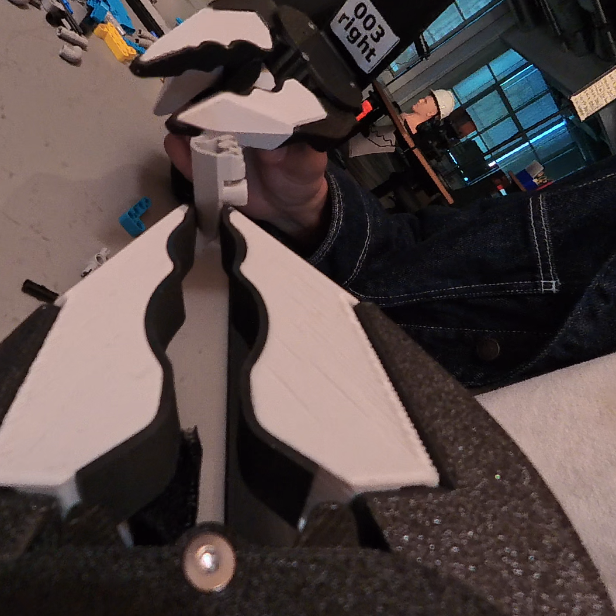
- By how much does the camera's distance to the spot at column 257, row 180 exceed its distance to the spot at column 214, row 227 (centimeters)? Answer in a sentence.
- My estimate is 18.0 cm.
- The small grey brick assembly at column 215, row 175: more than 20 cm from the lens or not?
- no
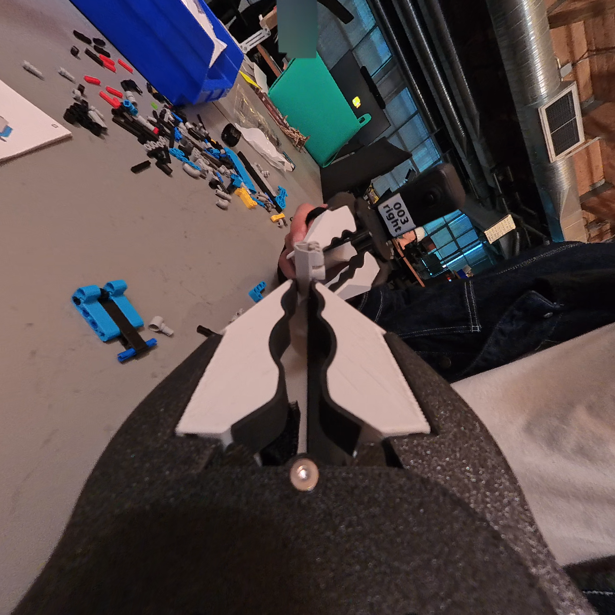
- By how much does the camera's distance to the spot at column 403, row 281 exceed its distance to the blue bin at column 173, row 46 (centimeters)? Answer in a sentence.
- My estimate is 356.0 cm.
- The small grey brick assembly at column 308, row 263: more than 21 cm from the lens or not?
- no
